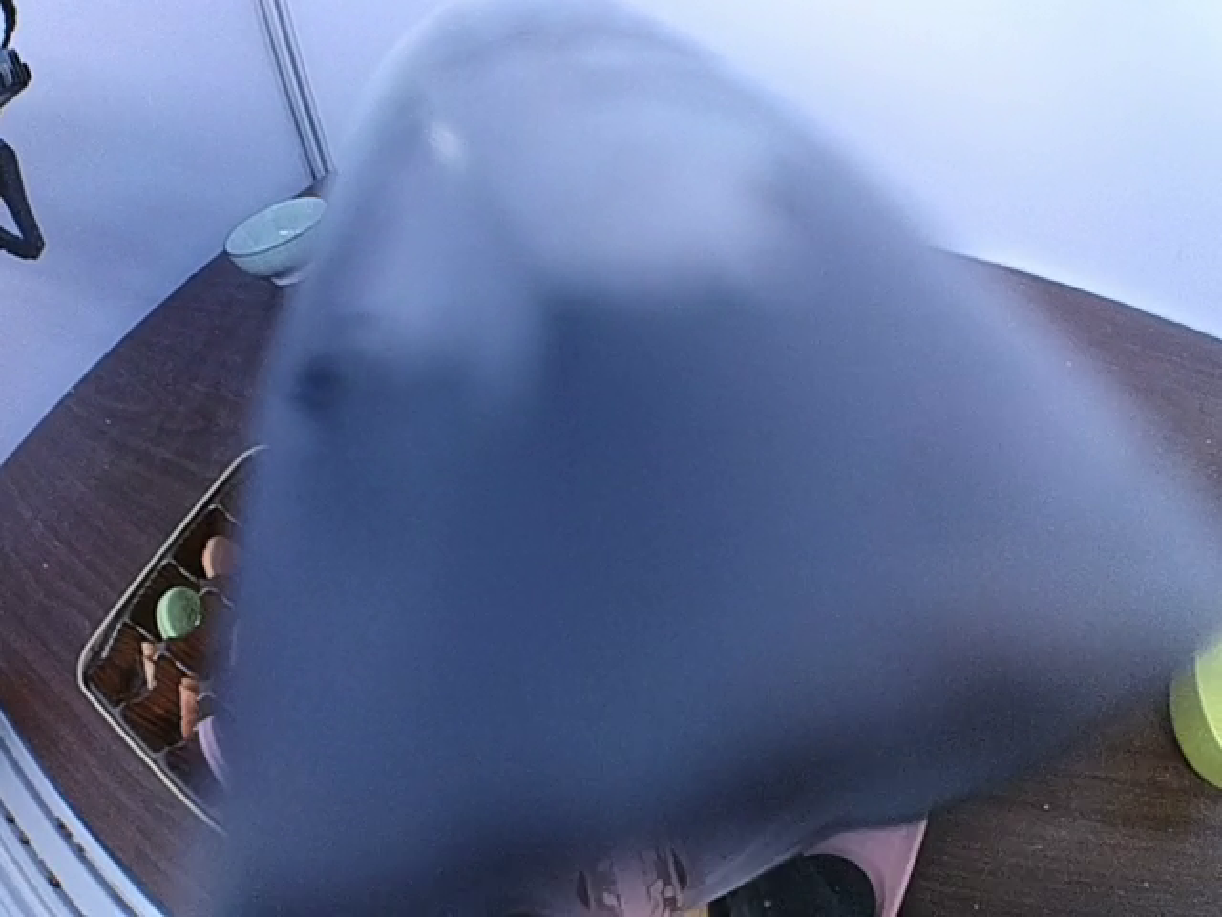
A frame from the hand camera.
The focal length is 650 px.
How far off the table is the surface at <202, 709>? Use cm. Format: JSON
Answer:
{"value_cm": 5.0}
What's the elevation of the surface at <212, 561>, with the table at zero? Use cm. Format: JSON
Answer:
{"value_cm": 4.6}
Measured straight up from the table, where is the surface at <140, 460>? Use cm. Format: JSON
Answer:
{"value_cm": 0.0}
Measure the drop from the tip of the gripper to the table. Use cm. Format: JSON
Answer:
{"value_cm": 19.2}
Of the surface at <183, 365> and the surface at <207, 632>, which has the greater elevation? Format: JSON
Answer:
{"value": "surface at <207, 632>"}
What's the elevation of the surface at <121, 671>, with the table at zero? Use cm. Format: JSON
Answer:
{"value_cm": 3.7}
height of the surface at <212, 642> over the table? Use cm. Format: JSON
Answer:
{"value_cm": 4.1}
